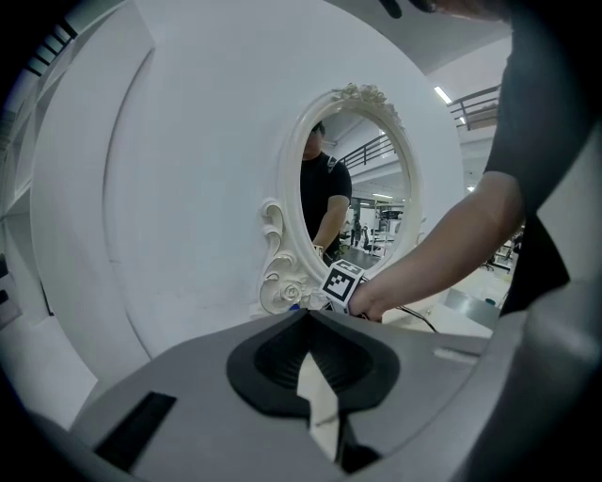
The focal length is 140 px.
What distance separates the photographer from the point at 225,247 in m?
0.355

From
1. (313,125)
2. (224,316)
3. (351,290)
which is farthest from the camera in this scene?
(224,316)

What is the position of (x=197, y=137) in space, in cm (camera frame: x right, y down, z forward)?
(-28.5, -27.9, 27.9)

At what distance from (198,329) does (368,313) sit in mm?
520

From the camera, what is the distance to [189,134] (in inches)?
10.61

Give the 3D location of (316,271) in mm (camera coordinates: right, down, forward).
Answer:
(37, 84, 383)

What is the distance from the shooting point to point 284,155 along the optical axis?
1.027 feet

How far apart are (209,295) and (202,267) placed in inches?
3.43

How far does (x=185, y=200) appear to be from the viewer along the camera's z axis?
306mm

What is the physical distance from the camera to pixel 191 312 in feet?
1.162

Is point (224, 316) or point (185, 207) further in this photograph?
point (224, 316)

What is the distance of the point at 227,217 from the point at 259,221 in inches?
3.36

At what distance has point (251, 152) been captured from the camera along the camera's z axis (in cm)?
32.5

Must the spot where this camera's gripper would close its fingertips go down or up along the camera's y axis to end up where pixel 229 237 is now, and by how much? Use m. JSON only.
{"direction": "up", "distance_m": 0.063}

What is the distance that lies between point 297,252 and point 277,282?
10.0cm

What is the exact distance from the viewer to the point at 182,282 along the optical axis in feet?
1.100

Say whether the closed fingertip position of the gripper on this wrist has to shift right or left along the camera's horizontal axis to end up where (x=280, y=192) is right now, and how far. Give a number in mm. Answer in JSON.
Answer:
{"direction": "left", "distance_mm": 61}

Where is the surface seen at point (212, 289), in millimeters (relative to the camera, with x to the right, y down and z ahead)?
(-266, 141, 363)

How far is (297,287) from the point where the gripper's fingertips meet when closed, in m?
0.278

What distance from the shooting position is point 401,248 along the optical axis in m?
0.493

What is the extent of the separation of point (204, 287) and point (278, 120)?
518mm

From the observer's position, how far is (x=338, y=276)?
283mm

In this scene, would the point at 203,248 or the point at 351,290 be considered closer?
the point at 351,290

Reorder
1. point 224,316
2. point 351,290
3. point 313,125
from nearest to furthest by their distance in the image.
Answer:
1. point 351,290
2. point 313,125
3. point 224,316

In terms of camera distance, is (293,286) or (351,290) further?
(293,286)

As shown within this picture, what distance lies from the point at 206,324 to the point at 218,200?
39.1 centimetres

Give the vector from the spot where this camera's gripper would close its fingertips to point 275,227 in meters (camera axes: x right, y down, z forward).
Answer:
(-0.076, -0.087, 0.232)
